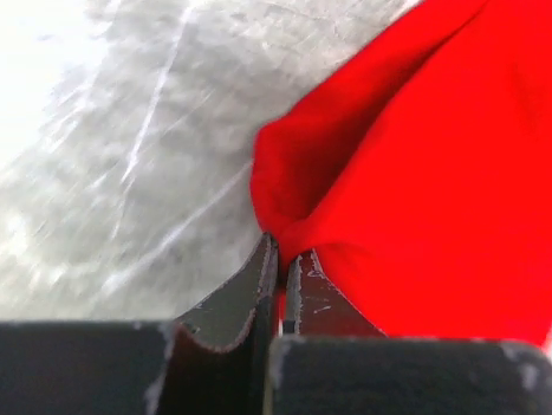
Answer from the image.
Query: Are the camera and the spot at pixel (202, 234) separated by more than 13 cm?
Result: yep
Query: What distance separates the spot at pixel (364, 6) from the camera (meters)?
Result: 0.182 m
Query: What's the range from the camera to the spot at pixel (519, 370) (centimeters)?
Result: 3.1 cm
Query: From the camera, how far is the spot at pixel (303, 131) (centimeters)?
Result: 19.2 cm
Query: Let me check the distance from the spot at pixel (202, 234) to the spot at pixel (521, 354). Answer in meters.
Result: 0.180 m
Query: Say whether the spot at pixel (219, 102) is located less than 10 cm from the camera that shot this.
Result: nope
